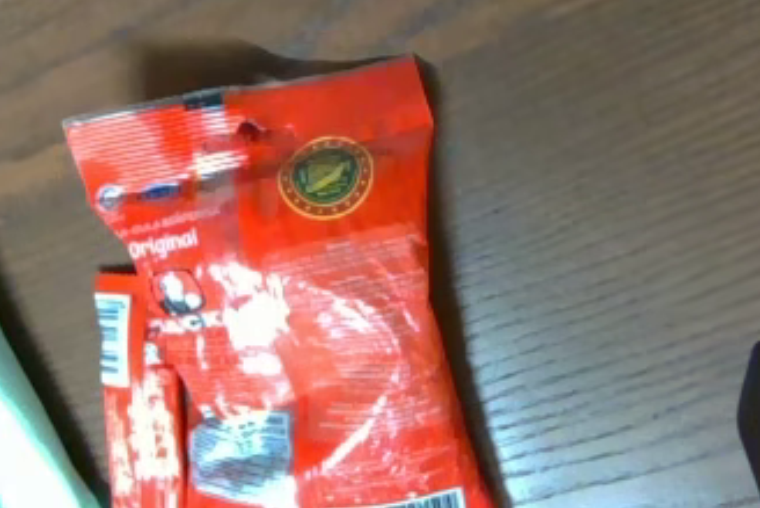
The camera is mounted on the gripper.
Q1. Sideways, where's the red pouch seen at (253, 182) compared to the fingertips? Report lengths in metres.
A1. Should be 0.03 m left.

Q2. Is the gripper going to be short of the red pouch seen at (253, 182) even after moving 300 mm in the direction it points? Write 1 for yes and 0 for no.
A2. 0

